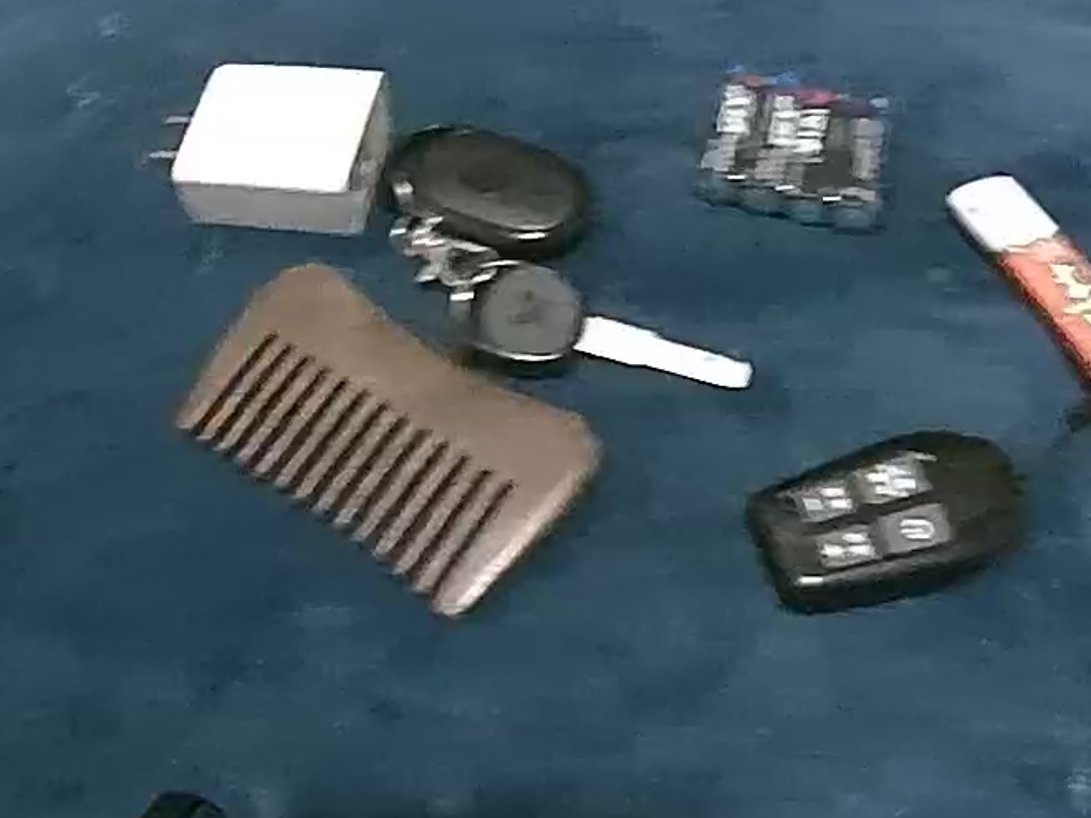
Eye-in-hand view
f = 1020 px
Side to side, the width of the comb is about 4.4cm.
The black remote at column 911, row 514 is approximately 3.3cm in width.
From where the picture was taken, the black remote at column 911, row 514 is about 21.7cm away.
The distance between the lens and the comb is 21.6cm.
